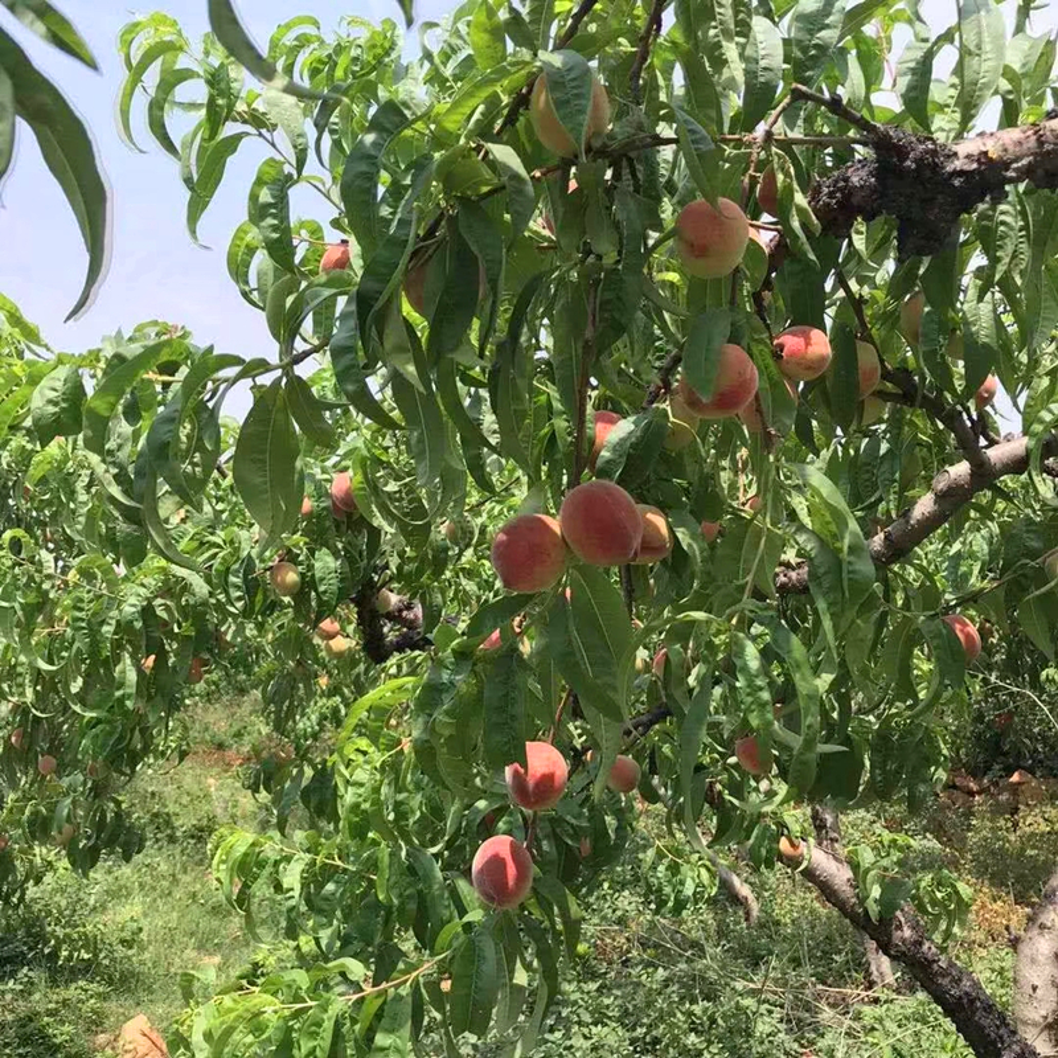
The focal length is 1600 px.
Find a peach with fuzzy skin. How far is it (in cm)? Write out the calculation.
Pixel: (556, 127)
Opposite edges: (529, 119), (609, 115)
Size in pixels = √((609 − 529)² + (119 − 115)²) = 80 px
Actual size ≈ 5.9 cm
Depth = focal length × actual size ÷ size in pixels = 1600 × 5.9 ÷ 80 = 118.0 cm
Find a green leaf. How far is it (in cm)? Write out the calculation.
Pixel: (269, 463)
Opposite edges: (267, 388), (271, 540)
Size in pixels = √((271 − 267)² + (540 − 388)²) = 152 px
Actual size ≈ 12.1 cm
Depth = focal length × actual size ÷ size in pixels = 1600 × 12.1 ÷ 152 = 127.4 cm
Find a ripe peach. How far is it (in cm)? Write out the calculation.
Pixel: (601, 524)
Opposite edges: (575, 488), (628, 561)
Size in pixels = √((628 − 575)² + (561 − 488)²) = 90 px
Actual size ≈ 7.1 cm
Depth = focal length × actual size ÷ size in pixels = 1600 × 7.1 ÷ 90 = 126.2 cm
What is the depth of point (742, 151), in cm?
132.2
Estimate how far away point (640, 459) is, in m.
1.36
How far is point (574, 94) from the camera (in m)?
1.07
